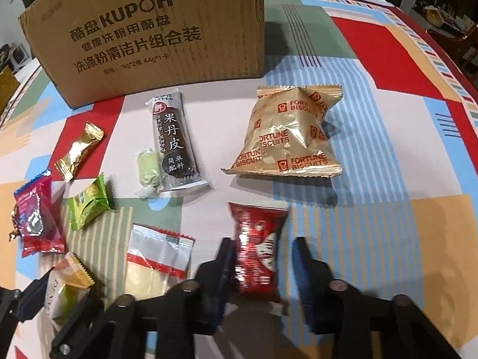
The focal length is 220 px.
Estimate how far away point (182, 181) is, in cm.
13.6
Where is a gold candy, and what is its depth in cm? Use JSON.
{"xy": [79, 152], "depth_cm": 15.1}
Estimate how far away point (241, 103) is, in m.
0.17
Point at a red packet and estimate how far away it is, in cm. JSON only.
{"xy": [254, 224], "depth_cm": 11.7}
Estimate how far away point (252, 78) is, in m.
0.19
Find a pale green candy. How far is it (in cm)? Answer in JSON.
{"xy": [147, 169], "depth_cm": 14.1}
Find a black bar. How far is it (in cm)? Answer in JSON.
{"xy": [174, 141], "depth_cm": 14.3}
